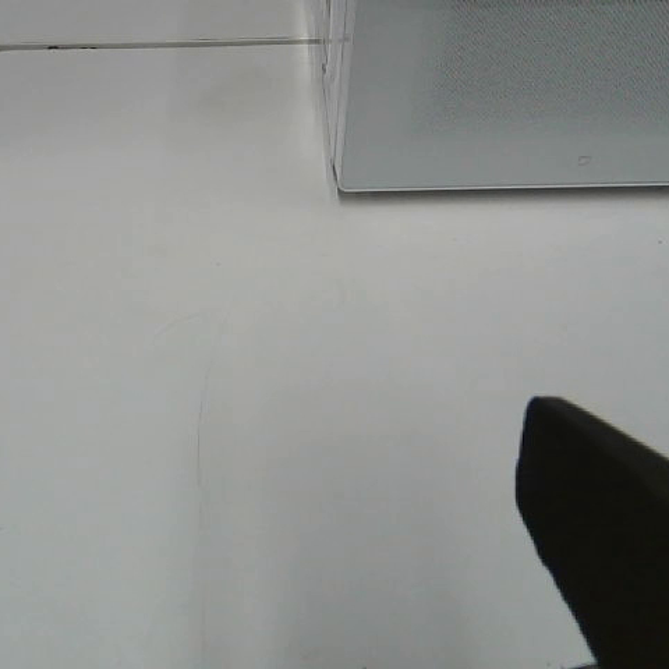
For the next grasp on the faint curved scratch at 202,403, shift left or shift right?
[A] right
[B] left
[B]
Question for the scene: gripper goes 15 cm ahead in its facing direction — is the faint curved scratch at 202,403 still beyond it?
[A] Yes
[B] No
[A]
